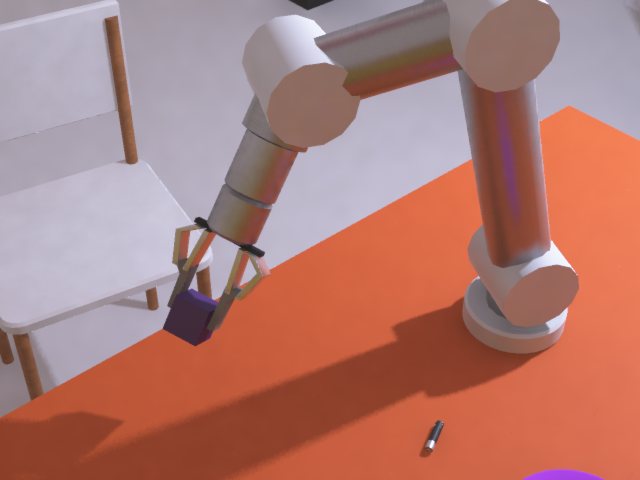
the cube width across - 4.8 cm.
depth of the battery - 116.3 cm.
